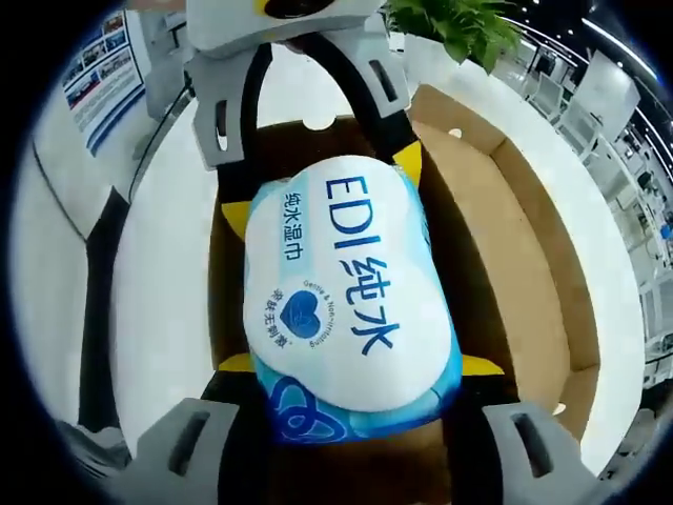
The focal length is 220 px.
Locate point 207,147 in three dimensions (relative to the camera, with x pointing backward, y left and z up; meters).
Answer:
(-0.084, 0.073, 0.054)

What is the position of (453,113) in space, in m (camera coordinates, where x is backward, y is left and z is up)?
(-0.174, -0.102, 0.145)

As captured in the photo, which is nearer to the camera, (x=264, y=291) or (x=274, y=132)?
(x=264, y=291)

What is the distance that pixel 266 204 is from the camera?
9.6 cm

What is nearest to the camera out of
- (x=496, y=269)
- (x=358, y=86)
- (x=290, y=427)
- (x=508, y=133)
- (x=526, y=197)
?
(x=290, y=427)

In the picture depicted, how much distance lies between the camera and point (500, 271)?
0.117 metres

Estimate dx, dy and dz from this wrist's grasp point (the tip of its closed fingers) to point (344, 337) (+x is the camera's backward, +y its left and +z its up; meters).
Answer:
(0.058, 0.014, 0.029)

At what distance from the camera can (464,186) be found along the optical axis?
0.474ft

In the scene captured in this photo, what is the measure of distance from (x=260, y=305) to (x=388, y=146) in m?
0.104

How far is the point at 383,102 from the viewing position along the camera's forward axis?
97mm

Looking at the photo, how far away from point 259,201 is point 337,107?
12.84 inches

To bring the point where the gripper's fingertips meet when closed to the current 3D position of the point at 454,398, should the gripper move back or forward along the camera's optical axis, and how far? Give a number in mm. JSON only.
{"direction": "back", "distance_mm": 60}

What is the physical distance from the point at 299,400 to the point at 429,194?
0.498 feet

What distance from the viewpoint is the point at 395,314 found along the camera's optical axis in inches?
2.83

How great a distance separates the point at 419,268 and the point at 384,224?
2.2cm

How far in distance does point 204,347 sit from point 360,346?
0.186 m

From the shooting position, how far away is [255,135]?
0.324ft

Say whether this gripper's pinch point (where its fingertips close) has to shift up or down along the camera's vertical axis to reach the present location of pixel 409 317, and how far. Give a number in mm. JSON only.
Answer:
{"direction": "up", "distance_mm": 35}

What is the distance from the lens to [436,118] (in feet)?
0.583

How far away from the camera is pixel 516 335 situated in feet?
0.325

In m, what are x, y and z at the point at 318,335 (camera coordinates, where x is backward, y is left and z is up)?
(-0.070, 0.012, -0.026)

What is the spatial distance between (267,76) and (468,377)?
0.693 meters

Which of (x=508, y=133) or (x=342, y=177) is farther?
(x=508, y=133)

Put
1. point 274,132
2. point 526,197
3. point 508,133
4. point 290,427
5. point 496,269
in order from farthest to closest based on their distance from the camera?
point 508,133 > point 526,197 > point 274,132 > point 496,269 > point 290,427

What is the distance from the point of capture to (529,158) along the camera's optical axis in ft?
1.055

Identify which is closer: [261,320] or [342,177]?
[261,320]

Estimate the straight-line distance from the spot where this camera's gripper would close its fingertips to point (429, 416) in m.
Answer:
0.066
